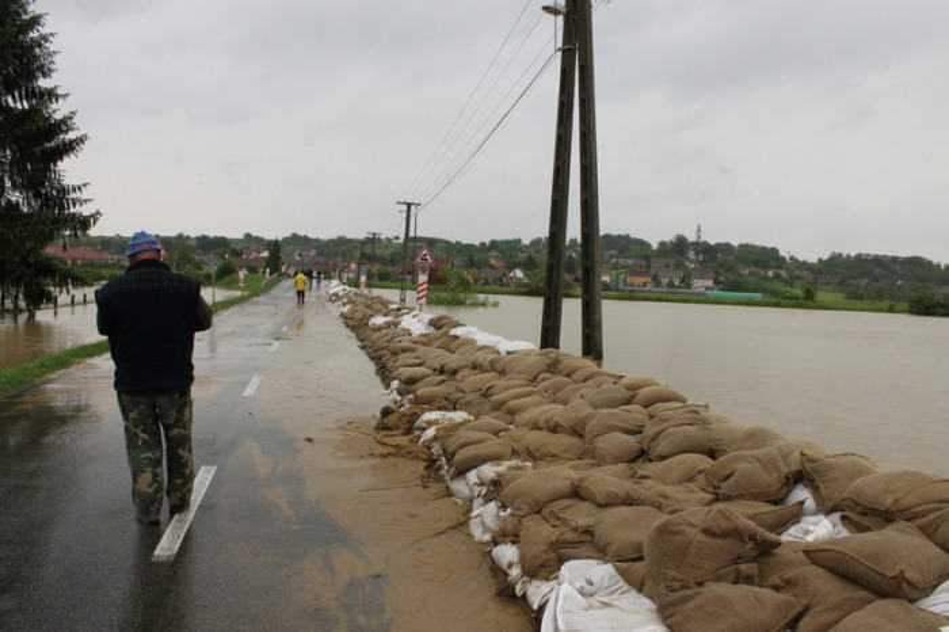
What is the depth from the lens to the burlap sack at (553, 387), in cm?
745.3
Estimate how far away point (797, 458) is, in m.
4.08
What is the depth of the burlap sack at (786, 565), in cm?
306.8
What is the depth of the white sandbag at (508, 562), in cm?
398.0
